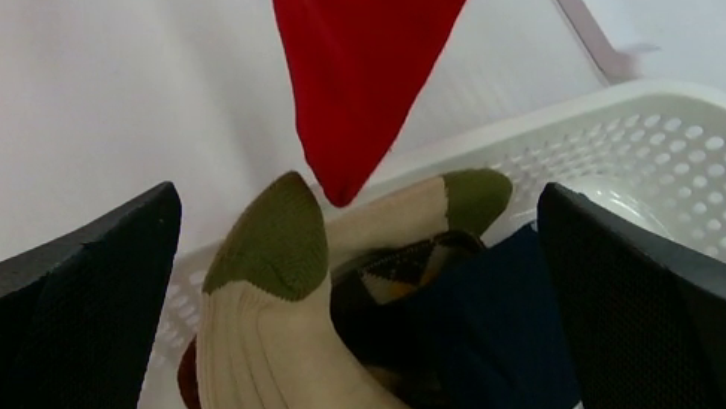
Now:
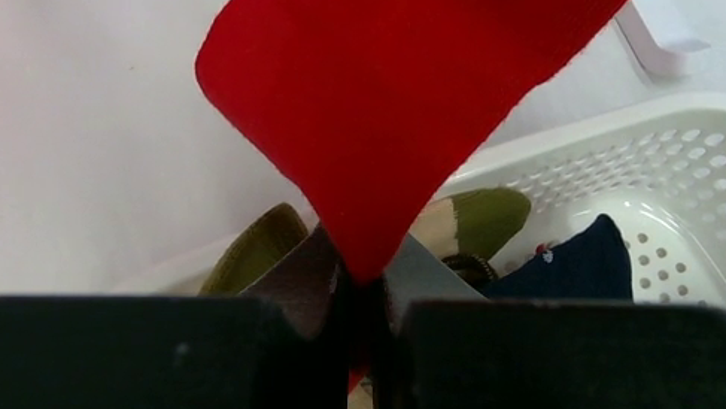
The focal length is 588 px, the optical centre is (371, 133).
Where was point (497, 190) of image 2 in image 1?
[482, 170]
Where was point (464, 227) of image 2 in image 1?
[454, 205]
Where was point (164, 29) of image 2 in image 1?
[148, 35]
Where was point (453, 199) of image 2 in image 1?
[444, 177]
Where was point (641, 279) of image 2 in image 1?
hidden
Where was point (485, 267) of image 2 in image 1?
[476, 241]
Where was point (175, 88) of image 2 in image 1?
[160, 92]
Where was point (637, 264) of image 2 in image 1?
hidden
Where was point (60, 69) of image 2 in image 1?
[43, 74]
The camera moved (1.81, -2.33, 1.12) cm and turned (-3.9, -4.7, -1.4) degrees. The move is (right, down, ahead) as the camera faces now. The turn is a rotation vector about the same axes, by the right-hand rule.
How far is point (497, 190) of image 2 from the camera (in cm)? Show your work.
In image 1: (482, 170)
Lens distortion: small
Corrected for the turn = (482, 170) rotated by (3.9, 4.7, 1.4) degrees = (532, 134)
Parallax in y = 134 - 190 = -56 px
Pixels from centre = 134 - 133 = 1 px
Depth = (focal length · move down - pixels from centre · move ahead) / parallax = (588 · (-2.33) - 1 · 1.12) / (-56) = (-1370.04 - 1.12) / (-56) = -1371.16 / (-56) = 24.5 cm
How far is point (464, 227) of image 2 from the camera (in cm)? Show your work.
In image 1: (454, 205)
Lens distortion: small
Corrected for the turn = (454, 205) rotated by (3.9, 4.7, 1.4) degrees = (502, 168)
Parallax in y = 168 - 227 = -59 px
Pixels from centre = 168 - 133 = 35 px
Depth = (focal length · move down - pixels from centre · move ahead) / parallax = (588 · (-2.33) - 35 · 1.12) / (-59) = (-1370.04 - 39.2) / (-59) = -1409.24 / (-59) = 23.9 cm
